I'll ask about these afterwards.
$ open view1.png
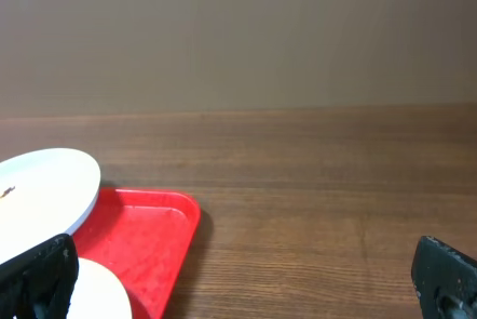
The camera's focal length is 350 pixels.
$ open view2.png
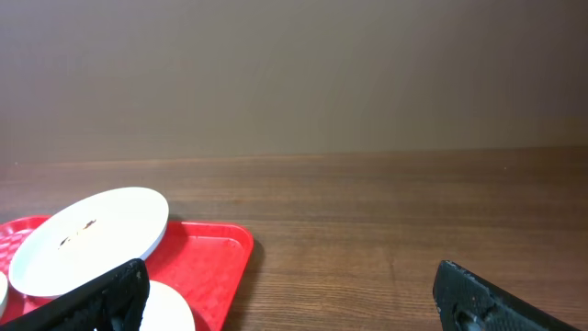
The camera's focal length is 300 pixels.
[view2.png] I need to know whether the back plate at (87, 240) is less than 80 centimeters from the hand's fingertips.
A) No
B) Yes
B)
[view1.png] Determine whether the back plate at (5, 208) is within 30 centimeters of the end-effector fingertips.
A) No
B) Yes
A)
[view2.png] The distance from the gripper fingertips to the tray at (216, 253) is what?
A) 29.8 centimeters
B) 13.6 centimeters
A)
